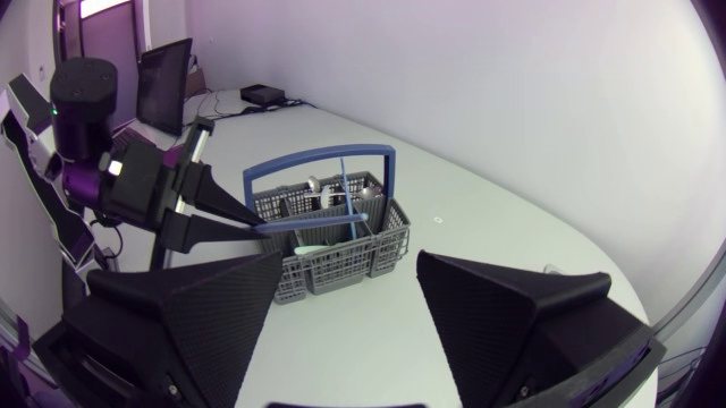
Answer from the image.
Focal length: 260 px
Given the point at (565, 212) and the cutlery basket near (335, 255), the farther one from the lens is the point at (565, 212).
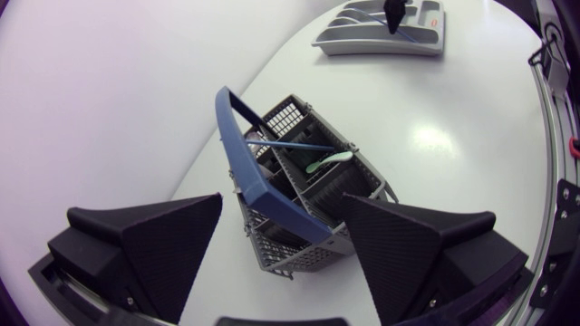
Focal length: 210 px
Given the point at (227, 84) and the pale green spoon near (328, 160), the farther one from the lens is the point at (227, 84).
